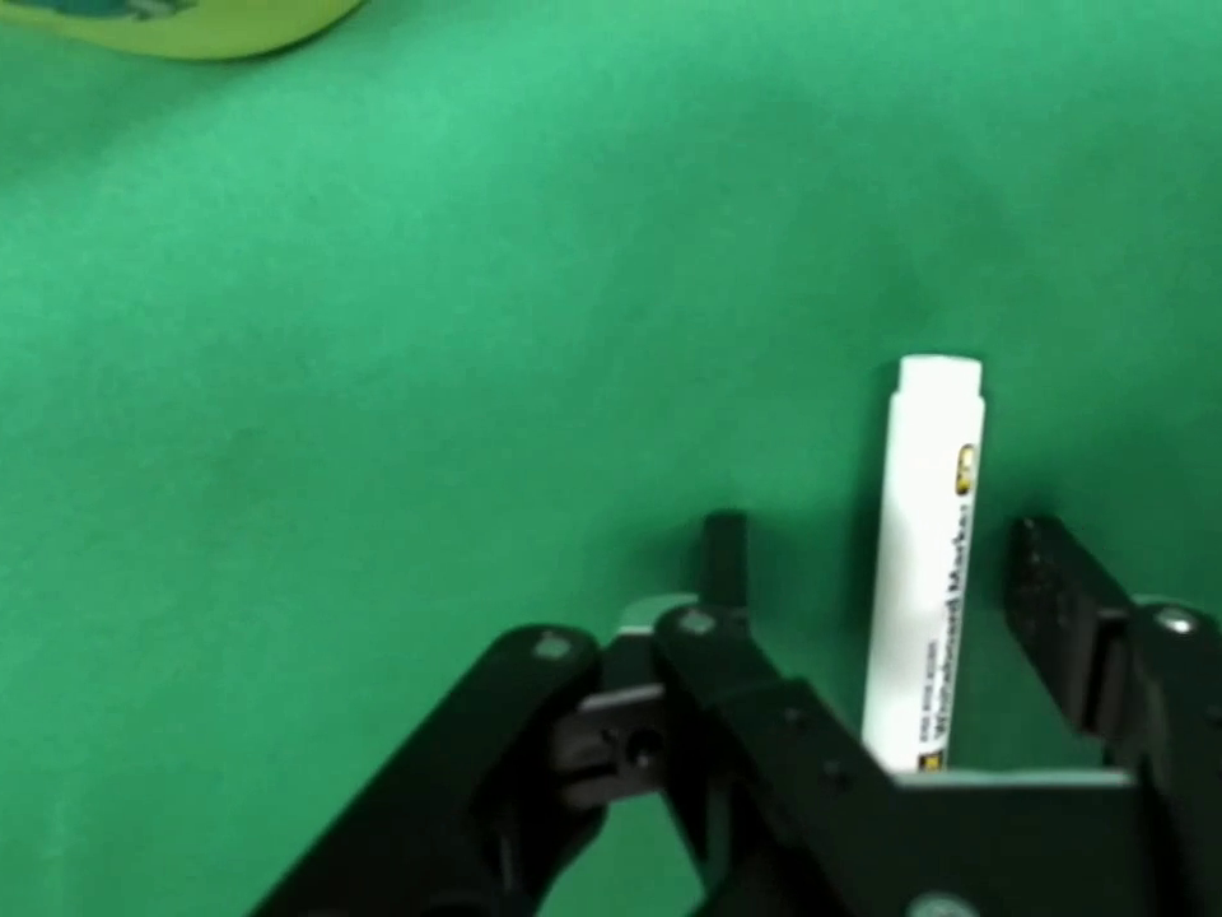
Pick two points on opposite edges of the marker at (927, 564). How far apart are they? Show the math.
Real span ≈ 1.5 cm
Edge pixels: (876, 560), (967, 568)
Span in the image = √((967 - 876)² + (568 - 560)²) = 91 px
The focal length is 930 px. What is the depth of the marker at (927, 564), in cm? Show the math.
Depth = focal length · real span / span in the image = 930 · 1.5 / 91 = 15.3 cm
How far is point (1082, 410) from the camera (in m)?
0.159
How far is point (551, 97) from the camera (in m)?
0.145
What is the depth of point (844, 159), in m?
0.148
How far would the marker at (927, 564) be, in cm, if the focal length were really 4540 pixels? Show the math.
Depth = focal length · real span / span in the image = 4540 · 1.5 / 91 = 74.8 cm
